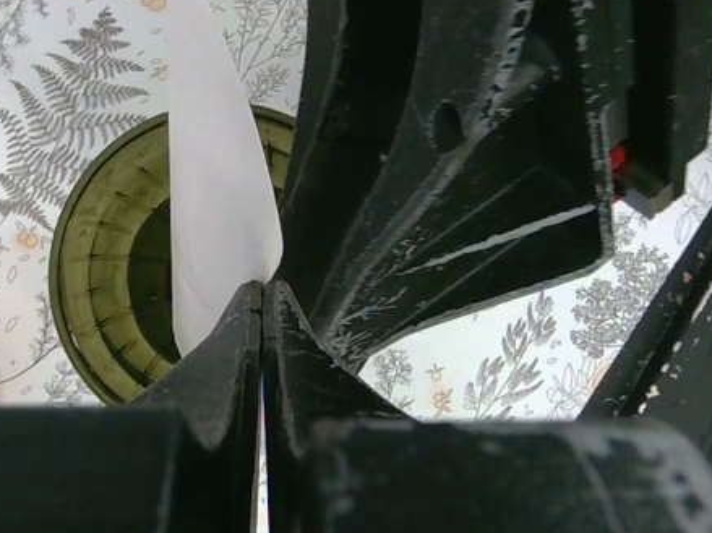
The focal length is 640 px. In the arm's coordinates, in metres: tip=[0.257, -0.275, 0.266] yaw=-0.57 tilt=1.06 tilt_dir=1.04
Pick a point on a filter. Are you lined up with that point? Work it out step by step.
Filter: at (211, 183)
Where the gripper would land if lowered vertically: (293, 327)
Error right in the picture: about -0.012 m
Error up in the picture: about 0.027 m
Picture right, in the arm's axes = (cos(yaw), sin(yaw)) = (cos(-0.57), sin(-0.57)) = (0.842, -0.540)
Picture up, in the arm's axes = (-sin(yaw), cos(yaw)) = (0.540, 0.842)
Move = error right * picture right + error up * picture up = -0.012 * (0.842, -0.540) + 0.027 * (0.540, 0.842) = (0.004, 0.029) m
Goal = tip + move = (0.257, -0.275) + (0.004, 0.029) = (0.261, -0.246) m
Length of the move = sqrt(0.004^2 + 0.029^2) = 0.029 m
Lined up (within 0.02 m)? 0.029 >= 0.02, so no
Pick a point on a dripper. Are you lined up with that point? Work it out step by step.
Dripper: at (107, 253)
Where the gripper would land if lowered vertically: (293, 327)
Error right in the picture: about -0.057 m
Error up in the picture: about 0.020 m
Picture right, in the arm's axes = (cos(yaw), sin(yaw)) = (cos(-0.57), sin(-0.57)) = (0.842, -0.540)
Picture up, in the arm's axes = (-sin(yaw), cos(yaw)) = (0.540, 0.842)
Move = error right * picture right + error up * picture up = -0.057 * (0.842, -0.540) + 0.020 * (0.540, 0.842) = (-0.037, 0.048) m
Goal = tip + move = (0.257, -0.275) + (-0.037, 0.048) = (0.220, -0.227) m
Length of the move = sqrt((-0.037)^2 + 0.048^2) = 0.061 m
Lined up (within 0.02 m)? 0.061 >= 0.02, so no
